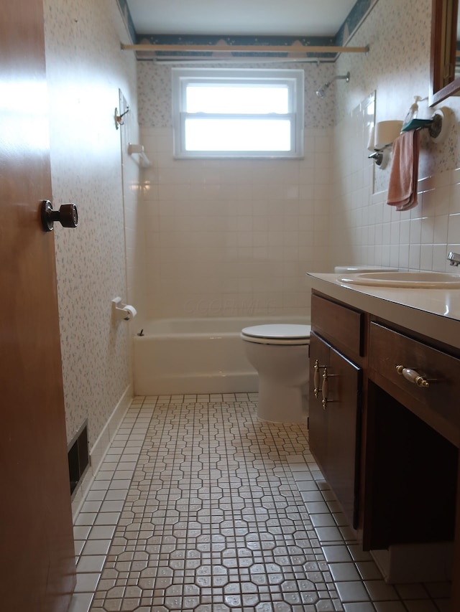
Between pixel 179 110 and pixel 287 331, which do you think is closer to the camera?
pixel 287 331

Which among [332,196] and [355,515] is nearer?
[355,515]

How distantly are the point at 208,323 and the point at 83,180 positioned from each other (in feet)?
6.08

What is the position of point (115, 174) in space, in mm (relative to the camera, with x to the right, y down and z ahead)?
(-611, -701, 2398)

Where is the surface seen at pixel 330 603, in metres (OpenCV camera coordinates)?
(0.26, 0.77, 1.16)

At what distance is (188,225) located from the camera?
11.3 ft

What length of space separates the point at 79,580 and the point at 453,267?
1.60 meters

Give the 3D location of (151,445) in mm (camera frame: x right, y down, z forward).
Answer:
(-371, 657, 2123)

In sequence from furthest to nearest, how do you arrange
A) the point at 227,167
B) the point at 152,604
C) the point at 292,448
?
1. the point at 227,167
2. the point at 292,448
3. the point at 152,604

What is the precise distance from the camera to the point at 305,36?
327 centimetres

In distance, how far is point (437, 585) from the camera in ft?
3.95

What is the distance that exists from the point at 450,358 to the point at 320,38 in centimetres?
329

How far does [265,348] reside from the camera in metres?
2.30

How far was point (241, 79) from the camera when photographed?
338 cm

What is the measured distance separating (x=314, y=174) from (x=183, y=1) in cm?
146

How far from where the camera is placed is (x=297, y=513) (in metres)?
1.56

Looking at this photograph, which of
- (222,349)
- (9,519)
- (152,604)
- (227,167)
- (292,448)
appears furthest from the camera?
(227,167)

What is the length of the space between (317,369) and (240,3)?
244 cm

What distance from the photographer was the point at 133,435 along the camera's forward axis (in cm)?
223

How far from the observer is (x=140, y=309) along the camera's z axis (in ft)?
10.4

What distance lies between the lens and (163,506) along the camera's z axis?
162 cm

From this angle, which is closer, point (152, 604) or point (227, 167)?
point (152, 604)

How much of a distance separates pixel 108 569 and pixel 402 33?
2.49m
